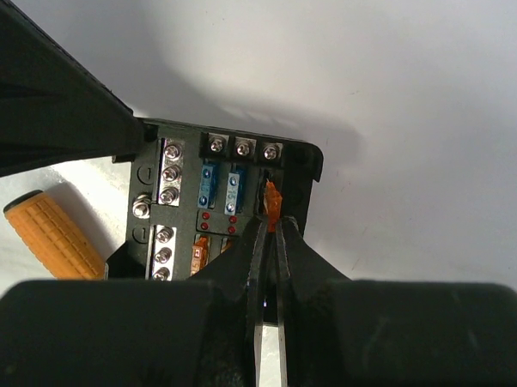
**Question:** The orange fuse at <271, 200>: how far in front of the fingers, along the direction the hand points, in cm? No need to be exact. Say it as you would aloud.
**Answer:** One centimetre.

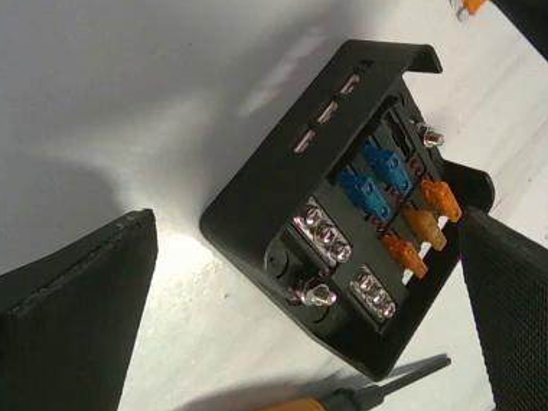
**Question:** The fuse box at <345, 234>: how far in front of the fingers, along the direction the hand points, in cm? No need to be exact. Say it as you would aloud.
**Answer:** One centimetre.

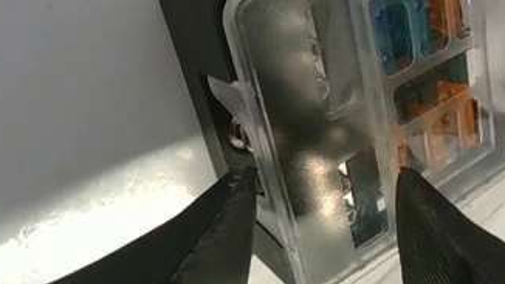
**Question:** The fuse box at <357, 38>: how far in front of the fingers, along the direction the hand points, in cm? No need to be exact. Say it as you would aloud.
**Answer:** Two centimetres.

